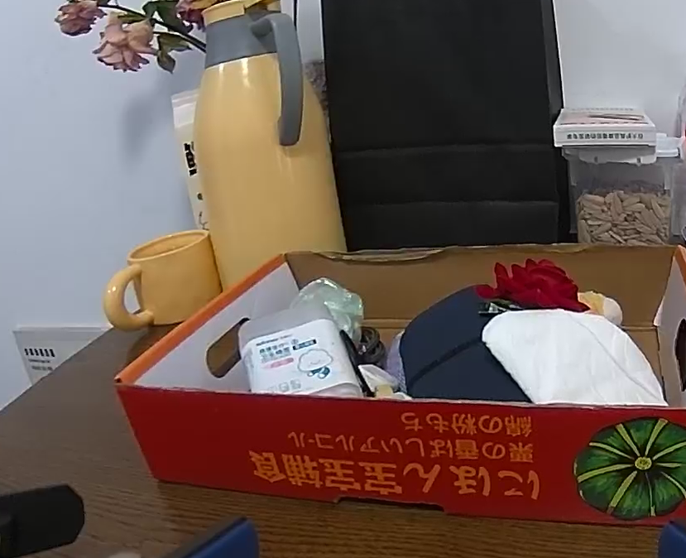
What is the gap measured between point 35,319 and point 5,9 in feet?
2.187

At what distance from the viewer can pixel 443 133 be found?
645 millimetres

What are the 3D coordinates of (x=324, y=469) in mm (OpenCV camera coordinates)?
(-11, 96, 304)

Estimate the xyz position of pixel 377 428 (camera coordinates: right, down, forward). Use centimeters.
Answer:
(1.6, 6.9, 28.0)

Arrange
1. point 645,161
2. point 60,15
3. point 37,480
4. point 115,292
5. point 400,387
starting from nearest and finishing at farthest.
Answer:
point 400,387
point 37,480
point 645,161
point 115,292
point 60,15

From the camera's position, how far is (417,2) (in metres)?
0.613

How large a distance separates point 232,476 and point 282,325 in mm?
98

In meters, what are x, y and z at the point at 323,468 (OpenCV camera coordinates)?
(-0.012, 0.096, 0.304)

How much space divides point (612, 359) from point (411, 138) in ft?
1.403

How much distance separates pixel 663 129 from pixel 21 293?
50.14 inches

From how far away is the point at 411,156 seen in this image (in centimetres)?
67.0

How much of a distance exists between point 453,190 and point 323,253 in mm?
204

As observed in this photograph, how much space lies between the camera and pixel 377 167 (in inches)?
27.26

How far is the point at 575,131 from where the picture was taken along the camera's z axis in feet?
1.771

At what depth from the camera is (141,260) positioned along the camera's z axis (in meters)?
0.627

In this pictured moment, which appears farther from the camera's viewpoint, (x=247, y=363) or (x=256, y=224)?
(x=256, y=224)

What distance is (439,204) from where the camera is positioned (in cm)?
67.0

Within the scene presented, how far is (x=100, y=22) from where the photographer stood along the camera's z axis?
92.5 cm

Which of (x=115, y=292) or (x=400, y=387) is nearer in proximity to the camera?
(x=400, y=387)

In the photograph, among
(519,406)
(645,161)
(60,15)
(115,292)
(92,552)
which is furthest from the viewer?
(60,15)

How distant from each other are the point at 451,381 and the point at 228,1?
447mm

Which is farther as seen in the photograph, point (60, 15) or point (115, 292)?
point (60, 15)

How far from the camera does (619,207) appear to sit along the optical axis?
570mm
